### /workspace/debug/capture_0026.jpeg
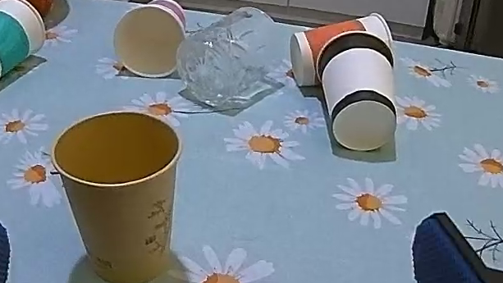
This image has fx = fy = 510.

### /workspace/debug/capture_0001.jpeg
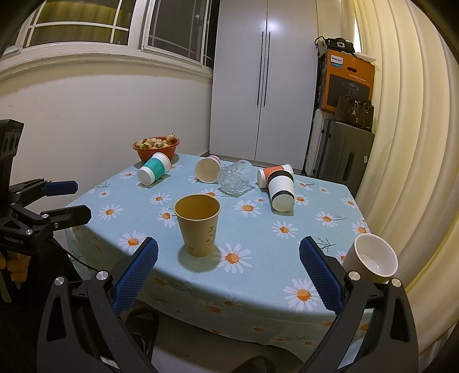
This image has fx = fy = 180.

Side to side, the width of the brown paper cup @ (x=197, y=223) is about 2.3 in.
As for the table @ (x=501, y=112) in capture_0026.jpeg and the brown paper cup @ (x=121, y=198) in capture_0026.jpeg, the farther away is the table.
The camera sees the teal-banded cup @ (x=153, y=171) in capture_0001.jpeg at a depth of 18.4 in.
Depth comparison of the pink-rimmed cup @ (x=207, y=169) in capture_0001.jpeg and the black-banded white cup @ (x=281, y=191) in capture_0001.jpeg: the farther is the pink-rimmed cup.
